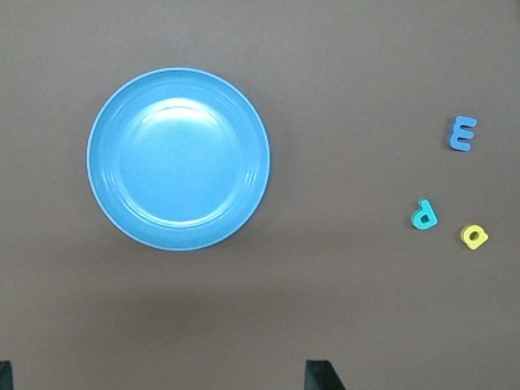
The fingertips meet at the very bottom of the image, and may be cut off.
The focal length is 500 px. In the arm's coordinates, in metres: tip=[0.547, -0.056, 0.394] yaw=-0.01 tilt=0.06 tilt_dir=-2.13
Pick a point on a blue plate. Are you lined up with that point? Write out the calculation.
Blue plate: at (178, 156)
Spot straight below the gripper: (193, 191)
Gap right in the image ≈ -0.015 m
Gap up in the image ≈ 0.040 m
Image right, in the arm's axes = (cos(yaw), sin(yaw)) = (cos(-0.01), sin(-0.01)) = (1.000, -0.010)
Image up, in the arm's axes = (-sin(yaw), cos(yaw)) = (0.010, 1.000)
Move = gap right · image right + gap up · image up = -0.015 · (1.000, -0.010) + 0.040 · (0.010, 1.000) = (-0.015, 0.040) m
New position = tip + move = (0.547, -0.056) + (-0.015, 0.040) = (0.532, -0.016) m
Distance to move = √((-0.015)² + 0.040²) = 0.043 m
Lined up (within 0.02 m)? 0.043 ≥ 0.02, so no
